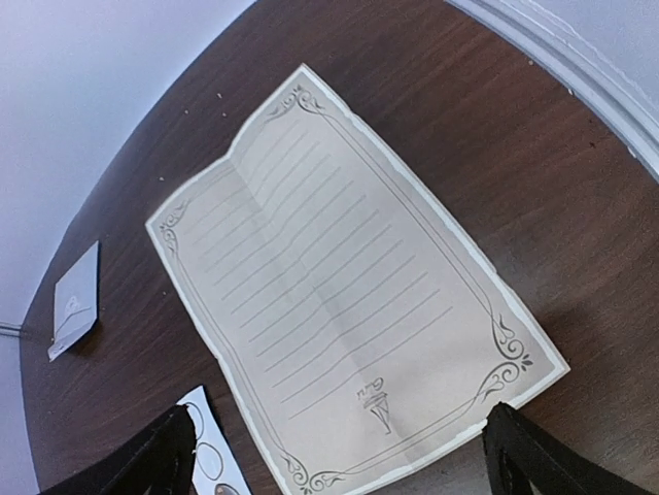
**Question:** Pick the nearer of the point at (415, 137) and the point at (371, 24).
**Answer:** point at (415, 137)

**Question:** Pick the nearer of the point at (495, 255) and the point at (84, 438).
**Answer:** point at (495, 255)

**Question:** Pick the nearer of the point at (56, 350) and the point at (328, 285).
**Answer:** point at (328, 285)

**Question:** How far is the point at (56, 350) from the point at (328, 285)? Answer in cm. Digits only.
**Answer:** 46.1

**Question:** does the camera sit more than 30 centimeters from the point at (400, 253)
Return a boolean.
**Answer:** False

**Question:** what is distance between the point at (400, 253) and the point at (495, 255)
Answer in cm. Digits only.
**Answer:** 5.4

